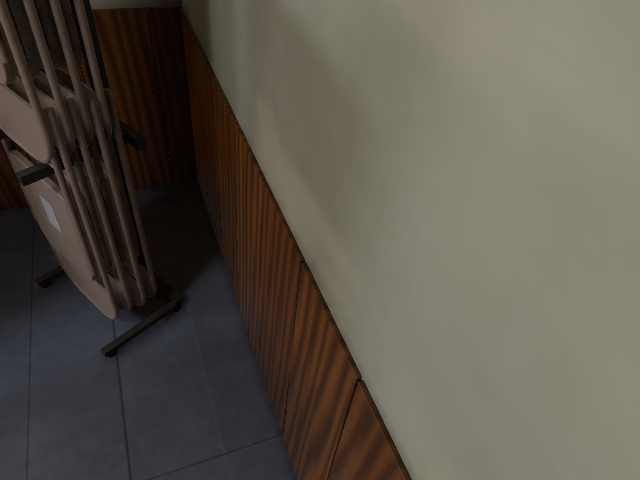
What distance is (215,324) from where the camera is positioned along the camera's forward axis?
6.645 ft

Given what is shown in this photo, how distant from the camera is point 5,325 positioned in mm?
1925

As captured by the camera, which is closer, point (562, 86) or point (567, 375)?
point (562, 86)

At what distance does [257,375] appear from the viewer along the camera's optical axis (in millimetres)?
1878

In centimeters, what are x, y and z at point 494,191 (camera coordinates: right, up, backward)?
(16.5, 4.6, -45.3)

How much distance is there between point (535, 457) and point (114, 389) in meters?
1.67

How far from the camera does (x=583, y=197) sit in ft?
1.19

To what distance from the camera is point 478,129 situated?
0.46 m

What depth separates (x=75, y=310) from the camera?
200.7cm

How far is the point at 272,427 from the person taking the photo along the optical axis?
1.74 meters

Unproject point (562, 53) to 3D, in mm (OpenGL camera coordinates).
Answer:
(180, 138, -355)

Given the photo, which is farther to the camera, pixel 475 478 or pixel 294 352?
pixel 294 352

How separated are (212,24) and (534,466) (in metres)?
1.50

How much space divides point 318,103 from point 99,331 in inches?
61.40

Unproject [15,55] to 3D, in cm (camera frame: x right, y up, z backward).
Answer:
(-69.1, 41.9, -108.8)

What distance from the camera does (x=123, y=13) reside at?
1973mm

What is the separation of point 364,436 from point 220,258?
153.0 centimetres

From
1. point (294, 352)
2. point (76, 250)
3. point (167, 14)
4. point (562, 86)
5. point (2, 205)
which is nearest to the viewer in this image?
point (562, 86)

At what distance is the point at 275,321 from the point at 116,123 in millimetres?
742

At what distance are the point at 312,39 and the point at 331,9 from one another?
9.3 cm

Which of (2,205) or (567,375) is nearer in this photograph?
(567,375)

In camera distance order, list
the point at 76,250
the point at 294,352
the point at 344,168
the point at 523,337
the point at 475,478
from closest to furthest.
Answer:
1. the point at 523,337
2. the point at 475,478
3. the point at 344,168
4. the point at 294,352
5. the point at 76,250

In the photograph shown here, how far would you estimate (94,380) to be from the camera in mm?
1798
